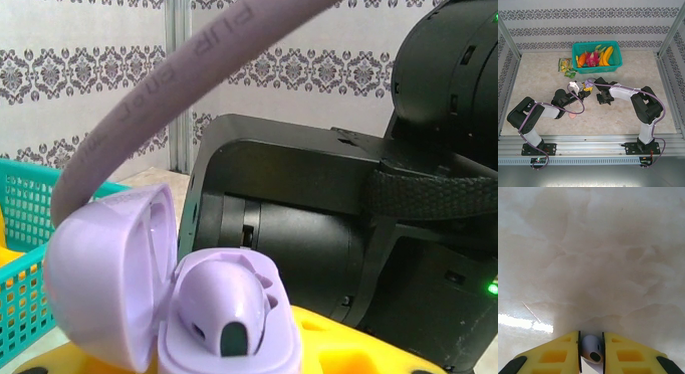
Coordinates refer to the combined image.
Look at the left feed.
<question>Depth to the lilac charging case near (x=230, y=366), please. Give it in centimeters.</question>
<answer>4.9 centimeters</answer>
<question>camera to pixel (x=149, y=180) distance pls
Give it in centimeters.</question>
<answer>72.5 centimeters</answer>
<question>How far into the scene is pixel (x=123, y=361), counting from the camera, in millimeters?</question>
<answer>54 millimeters</answer>
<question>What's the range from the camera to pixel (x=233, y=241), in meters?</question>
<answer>0.112 meters</answer>
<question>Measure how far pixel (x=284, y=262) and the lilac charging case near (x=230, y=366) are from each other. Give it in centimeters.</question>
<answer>6.9 centimeters</answer>
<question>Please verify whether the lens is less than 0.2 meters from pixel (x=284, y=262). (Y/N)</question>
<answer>Y</answer>
